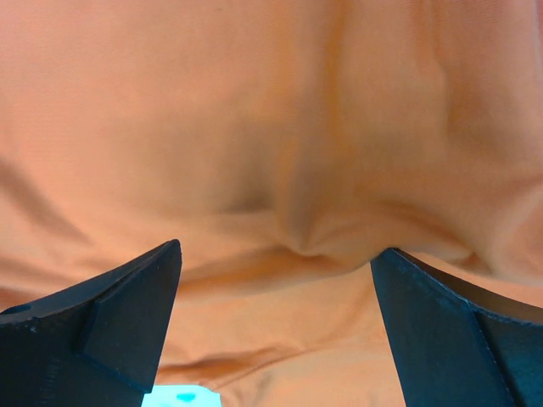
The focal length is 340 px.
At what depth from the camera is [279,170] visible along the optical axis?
151mm

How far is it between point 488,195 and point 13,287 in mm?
292

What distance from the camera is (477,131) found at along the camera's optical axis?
0.424 feet

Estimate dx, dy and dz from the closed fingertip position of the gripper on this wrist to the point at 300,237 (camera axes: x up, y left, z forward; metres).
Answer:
(0.003, -0.013, 0.018)

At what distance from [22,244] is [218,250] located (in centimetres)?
12.7

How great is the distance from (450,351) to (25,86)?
0.631ft

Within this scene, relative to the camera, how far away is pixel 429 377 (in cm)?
9.2

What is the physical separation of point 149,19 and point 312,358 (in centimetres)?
20.7

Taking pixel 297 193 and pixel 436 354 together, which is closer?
pixel 436 354

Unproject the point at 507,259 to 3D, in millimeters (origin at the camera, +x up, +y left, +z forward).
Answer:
(-24, -109, 157)

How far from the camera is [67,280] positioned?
0.215 meters

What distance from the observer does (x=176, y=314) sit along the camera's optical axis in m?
0.216

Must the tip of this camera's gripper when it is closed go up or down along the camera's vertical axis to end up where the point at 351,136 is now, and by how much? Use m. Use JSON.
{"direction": "up", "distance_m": 0.048}

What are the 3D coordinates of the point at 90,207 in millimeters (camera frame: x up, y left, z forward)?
(1, 102, 179)

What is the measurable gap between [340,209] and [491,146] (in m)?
0.066

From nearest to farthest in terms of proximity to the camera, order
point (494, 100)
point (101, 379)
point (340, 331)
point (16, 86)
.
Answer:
point (101, 379) < point (494, 100) < point (16, 86) < point (340, 331)

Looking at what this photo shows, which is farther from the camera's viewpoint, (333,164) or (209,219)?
(209,219)

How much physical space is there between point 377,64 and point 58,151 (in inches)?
6.03

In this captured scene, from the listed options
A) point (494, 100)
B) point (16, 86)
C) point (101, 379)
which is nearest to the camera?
point (101, 379)

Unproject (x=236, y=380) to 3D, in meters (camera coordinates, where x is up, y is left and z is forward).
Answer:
(-0.127, 0.031, 0.246)

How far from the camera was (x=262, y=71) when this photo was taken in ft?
0.426

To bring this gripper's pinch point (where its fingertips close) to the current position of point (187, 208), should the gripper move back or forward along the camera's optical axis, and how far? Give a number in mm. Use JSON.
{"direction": "forward", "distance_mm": 20}

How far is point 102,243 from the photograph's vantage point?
19.3cm

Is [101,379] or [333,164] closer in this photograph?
[101,379]

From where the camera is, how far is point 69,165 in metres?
0.167

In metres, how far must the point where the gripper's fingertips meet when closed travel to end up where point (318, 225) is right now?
0.027

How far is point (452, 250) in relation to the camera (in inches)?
6.25
